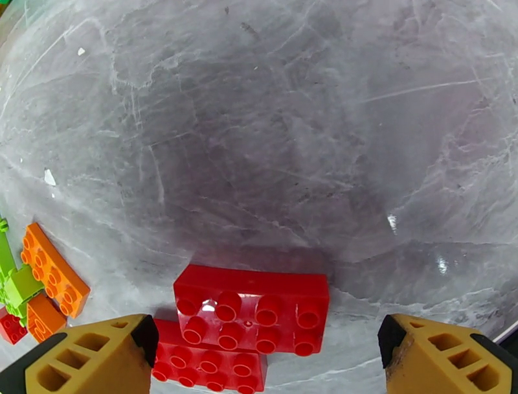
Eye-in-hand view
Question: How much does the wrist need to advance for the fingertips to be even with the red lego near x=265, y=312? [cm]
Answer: 1.0 centimetres

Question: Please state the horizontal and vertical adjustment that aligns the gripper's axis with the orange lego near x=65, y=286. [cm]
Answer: left: 12.7 centimetres, then down: 2.2 centimetres

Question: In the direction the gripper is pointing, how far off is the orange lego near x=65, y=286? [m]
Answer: 0.029 metres

